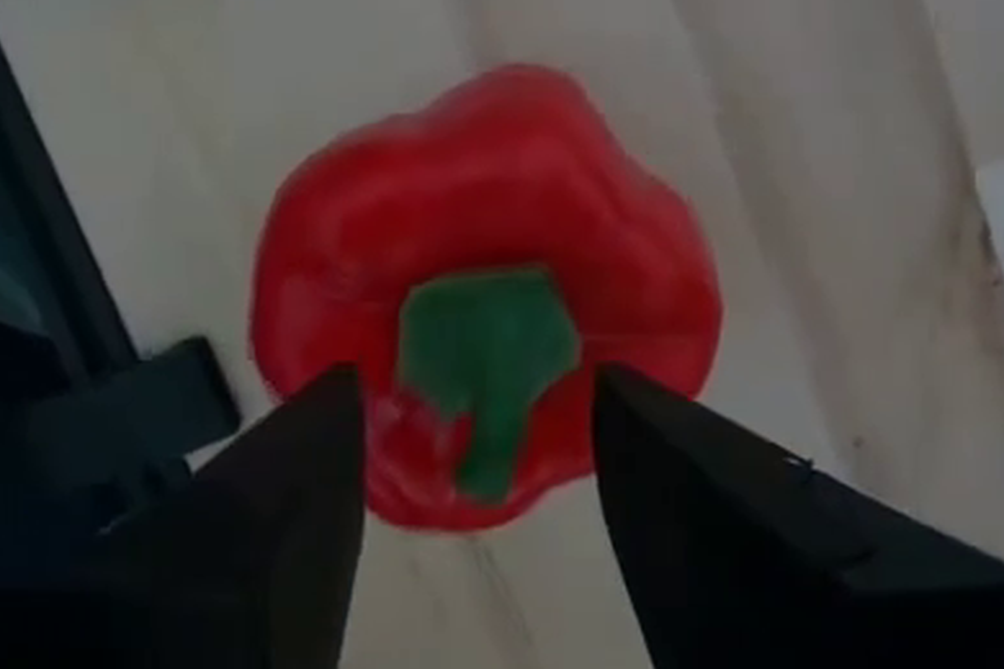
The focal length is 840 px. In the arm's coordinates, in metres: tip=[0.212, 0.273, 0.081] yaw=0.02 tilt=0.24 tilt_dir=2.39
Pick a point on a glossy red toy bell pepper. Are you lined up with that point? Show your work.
Glossy red toy bell pepper: at (482, 286)
Going straight down, the gripper lands at: (490, 380)
Offset right in the image ≈ -0.001 m
Offset up in the image ≈ 0.012 m
Image right, in the arm's axes = (cos(yaw), sin(yaw)) = (cos(0.02), sin(0.02)) = (1.000, 0.020)
Image up, in the arm's axes = (-sin(yaw), cos(yaw)) = (-0.020, 1.000)
Move = offset right × image right + offset up × image up = -0.001 × (1.000, 0.020) + 0.012 × (-0.020, 1.000) = (-0.001, 0.012) m
Target = tip + move = (0.212, 0.273) + (-0.001, 0.012) = (0.211, 0.285) m
Distance to move = √((-0.001)² + 0.012²) = 0.012 m
Lined up (within 0.02 m)? 0.012 < 0.02, so yes
